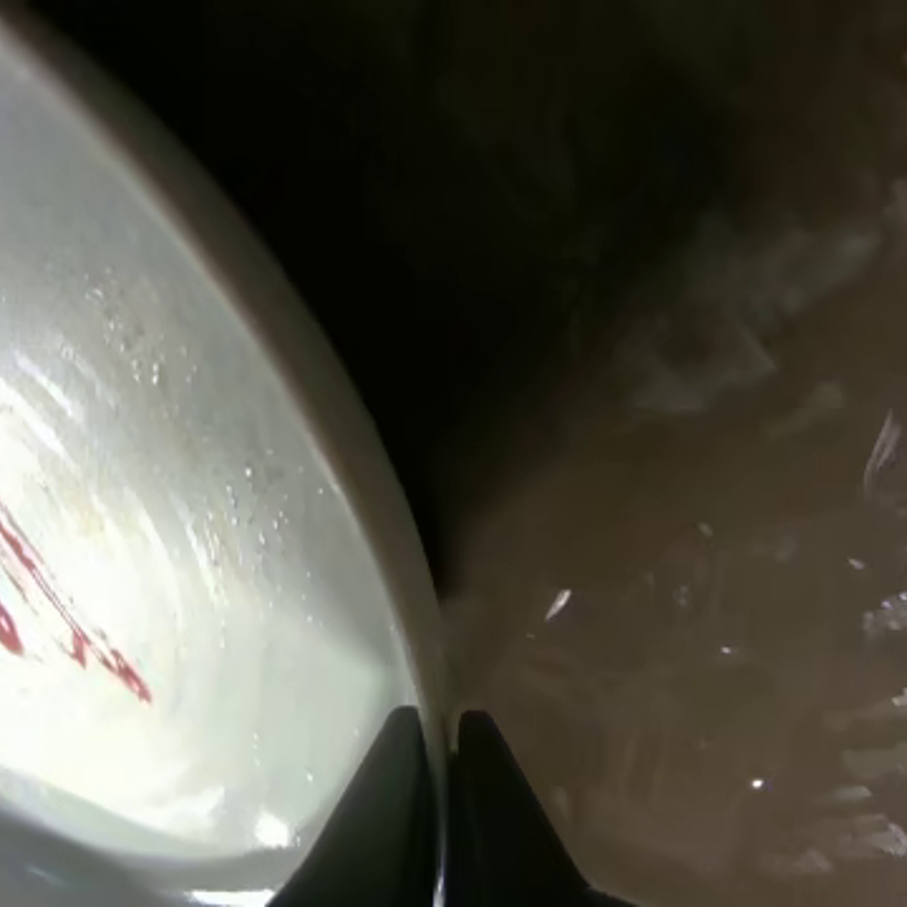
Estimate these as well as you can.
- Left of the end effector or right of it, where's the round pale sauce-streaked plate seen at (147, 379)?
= left
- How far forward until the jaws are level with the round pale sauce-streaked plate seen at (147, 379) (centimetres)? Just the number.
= 1.8
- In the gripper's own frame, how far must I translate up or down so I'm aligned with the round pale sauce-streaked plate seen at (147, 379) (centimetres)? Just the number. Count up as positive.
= 3.9
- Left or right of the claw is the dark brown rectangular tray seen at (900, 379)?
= right
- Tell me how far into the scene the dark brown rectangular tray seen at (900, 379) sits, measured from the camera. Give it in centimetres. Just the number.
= 7.4
